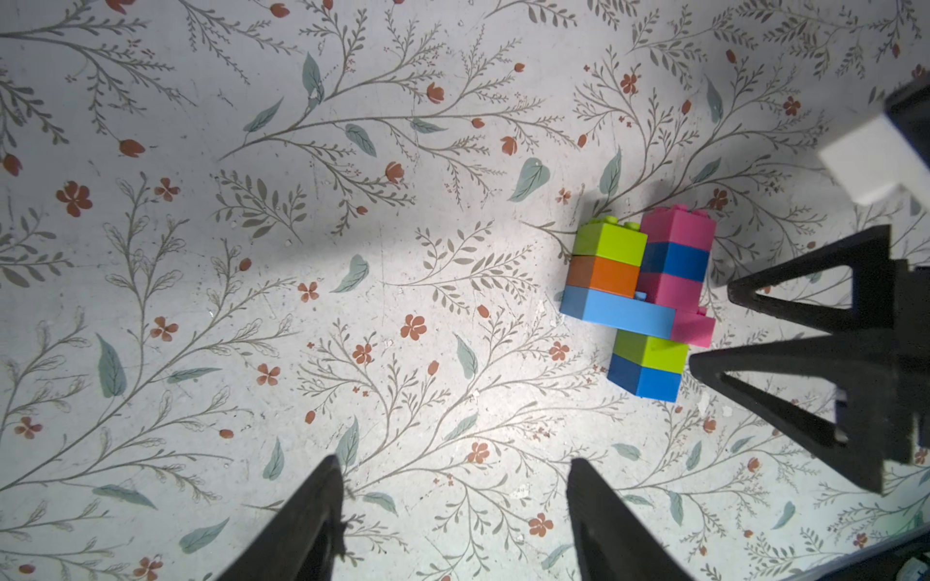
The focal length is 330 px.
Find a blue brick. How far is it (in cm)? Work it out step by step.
Location: (615, 311)
Opposite edges: (562, 299), (672, 325)
Apparent size = sqrt((672 - 562)**2 + (325 - 299)**2) = 113 px
True size ~ 7.1 cm
Distance from the camera = focal length * true size / apparent size = 330 * 7.1 / 113 = 20.7 cm
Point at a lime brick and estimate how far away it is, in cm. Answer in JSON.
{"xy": [650, 352], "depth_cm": 21.1}
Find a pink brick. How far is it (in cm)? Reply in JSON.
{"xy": [679, 226], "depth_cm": 20.7}
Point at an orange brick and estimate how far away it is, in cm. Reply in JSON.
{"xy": [596, 273], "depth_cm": 20.0}
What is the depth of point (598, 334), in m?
0.238
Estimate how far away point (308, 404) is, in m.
0.207
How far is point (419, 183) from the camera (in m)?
0.208
